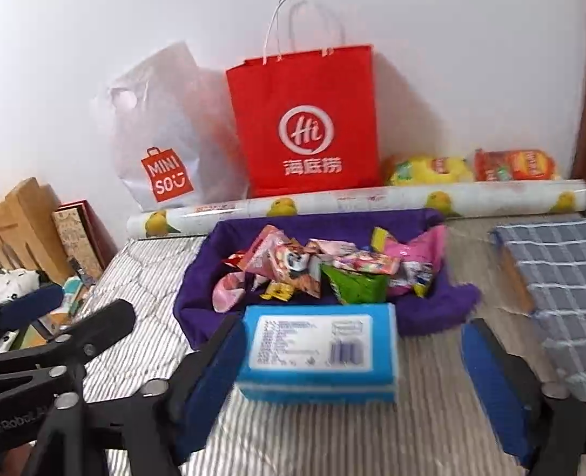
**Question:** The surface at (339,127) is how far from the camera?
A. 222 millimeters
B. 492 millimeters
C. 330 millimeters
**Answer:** B

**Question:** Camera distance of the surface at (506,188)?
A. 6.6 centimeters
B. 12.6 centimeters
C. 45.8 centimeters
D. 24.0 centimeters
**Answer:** C

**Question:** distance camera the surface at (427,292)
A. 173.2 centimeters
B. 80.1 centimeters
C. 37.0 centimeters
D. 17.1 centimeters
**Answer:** C

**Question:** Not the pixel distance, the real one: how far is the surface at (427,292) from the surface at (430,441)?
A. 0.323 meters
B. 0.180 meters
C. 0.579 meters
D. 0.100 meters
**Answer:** B

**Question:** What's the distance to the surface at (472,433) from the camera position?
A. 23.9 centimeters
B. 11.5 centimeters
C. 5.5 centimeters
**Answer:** A

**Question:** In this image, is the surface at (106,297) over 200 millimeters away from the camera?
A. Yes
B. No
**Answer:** A

